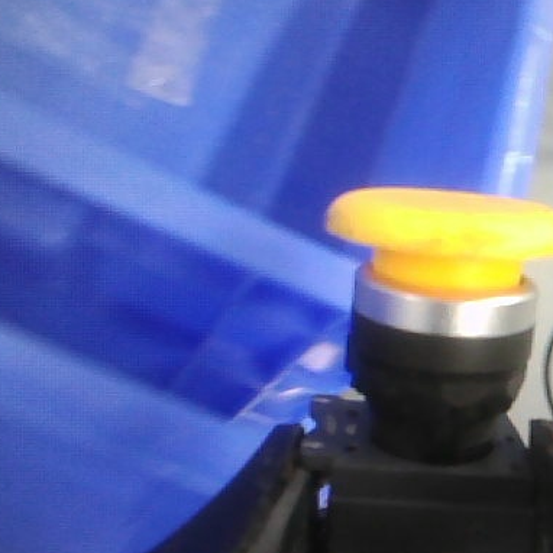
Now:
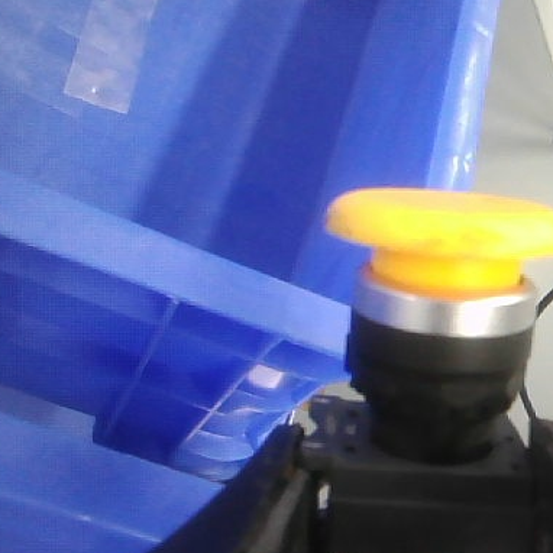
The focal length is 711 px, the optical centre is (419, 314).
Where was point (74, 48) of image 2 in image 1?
[140, 42]
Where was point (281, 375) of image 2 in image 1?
[334, 354]
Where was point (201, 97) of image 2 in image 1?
[256, 94]
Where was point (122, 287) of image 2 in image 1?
[205, 260]
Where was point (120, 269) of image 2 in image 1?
[208, 242]
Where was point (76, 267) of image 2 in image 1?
[165, 239]
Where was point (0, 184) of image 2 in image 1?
[104, 159]
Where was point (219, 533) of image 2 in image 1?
on the gripper
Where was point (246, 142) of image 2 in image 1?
[297, 138]
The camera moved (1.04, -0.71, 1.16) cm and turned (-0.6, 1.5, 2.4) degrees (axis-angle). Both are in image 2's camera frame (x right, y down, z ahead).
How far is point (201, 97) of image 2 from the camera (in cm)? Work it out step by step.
In image 1: (256, 94)
Lens distortion: small
Without the rotation = (256, 94) rotated by (0.6, -1.5, -2.4) degrees = (226, 92)
Shift in x = 226 - 201 = 25 px
Pixels from centre = 226 - 419 = -193 px
Depth = (focal length · move right - pixels from centre · move ahead) / shift = (711 · 1.04 - (-193) · 1.16) / 25 = (739.44 - (-223.88)) / 25 = 963.32 / 25 = 38.5 cm
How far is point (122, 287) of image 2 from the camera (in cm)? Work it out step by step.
In image 1: (205, 260)
Lens distortion: small
Without the rotation = (205, 260) rotated by (0.6, -1.5, -2.4) degrees = (182, 262)
Shift in x = 182 - 122 = 60 px
Pixels from centre = 182 - 419 = -237 px
Depth = (focal length · move right - pixels from centre · move ahead) / shift = (711 · 1.04 - (-237) · 1.16) / 60 = (739.44 - (-274.92)) / 60 = 1014.36 / 60 = 16.9 cm
